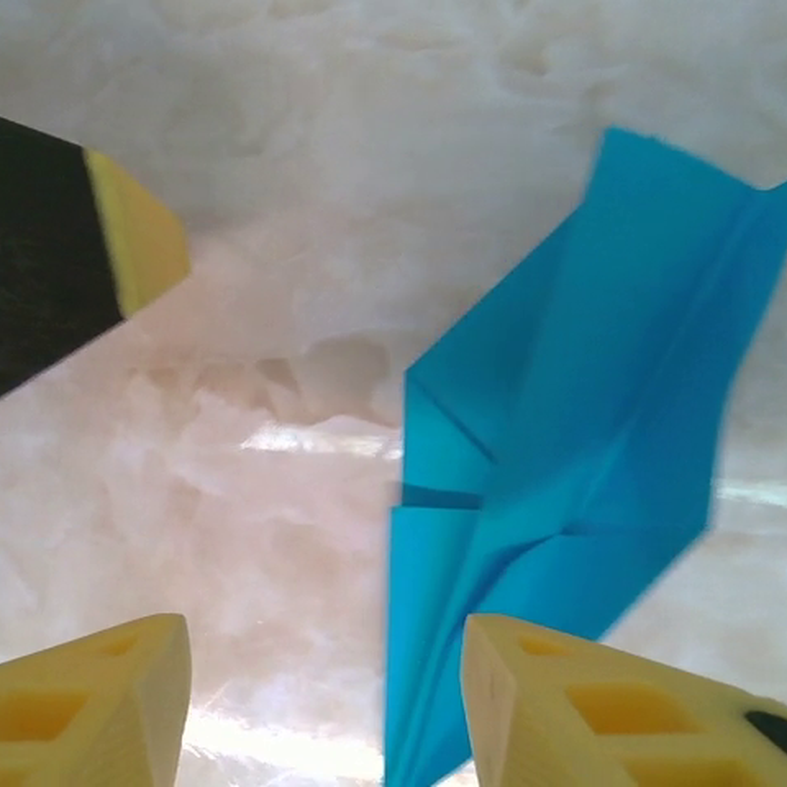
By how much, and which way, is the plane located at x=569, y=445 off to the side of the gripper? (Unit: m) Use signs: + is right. +0.068
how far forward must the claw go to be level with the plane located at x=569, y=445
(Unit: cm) 8.6
